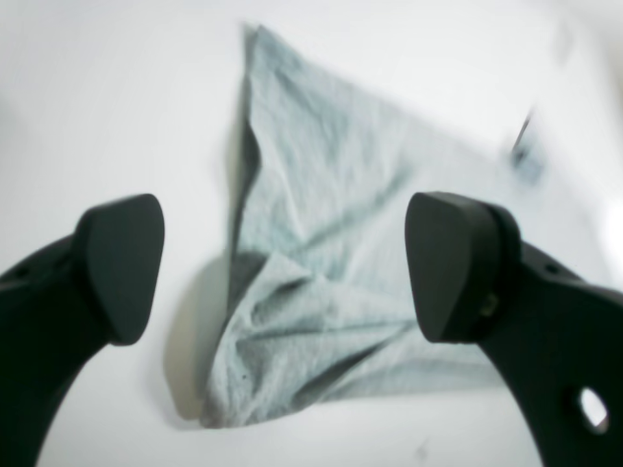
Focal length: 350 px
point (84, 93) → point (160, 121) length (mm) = 41
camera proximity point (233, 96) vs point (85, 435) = point (85, 435)
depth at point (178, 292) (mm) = 204
